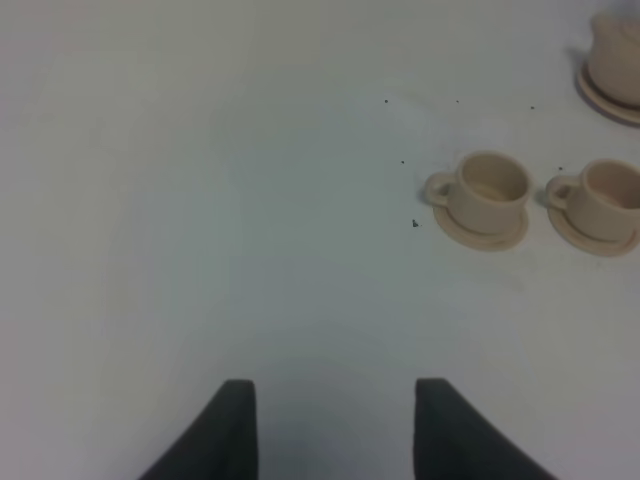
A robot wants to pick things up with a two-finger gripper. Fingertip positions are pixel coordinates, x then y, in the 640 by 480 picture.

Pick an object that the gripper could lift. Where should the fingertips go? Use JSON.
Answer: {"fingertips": [[415, 184], [507, 246]]}

